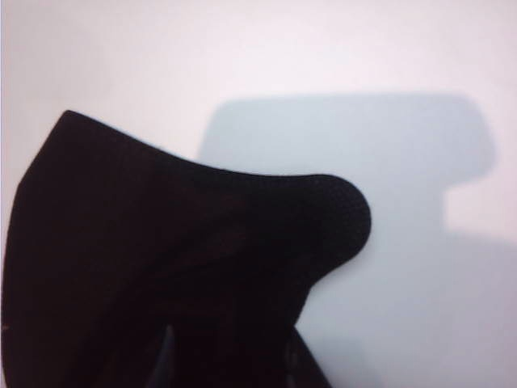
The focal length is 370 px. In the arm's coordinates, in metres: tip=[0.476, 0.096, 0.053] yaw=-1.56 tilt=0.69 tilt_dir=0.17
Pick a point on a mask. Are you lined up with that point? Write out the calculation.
Mask: at (162, 242)
Where the gripper would land if lowered straight down: (233, 330)
Offset right in the image ≈ -0.022 m
Offset up in the image ≈ 0.023 m
Image right, in the arm's axes = (cos(yaw), sin(yaw)) = (cos(-1.56), sin(-1.56)) = (0.011, -1.000)
Image up, in the arm's axes = (-sin(yaw), cos(yaw)) = (1.000, 0.011)
Move = offset right × image right + offset up × image up = -0.022 × (0.011, -1.000) + 0.023 × (1.000, 0.011) = (0.023, 0.022) m
Target = tip + move = (0.476, 0.096) + (0.023, 0.022) = (0.499, 0.118) m
Length of the move = √(0.023² + 0.022²) = 0.032 m
Lined up (within 0.02 m)? 0.032 ≥ 0.02, so no
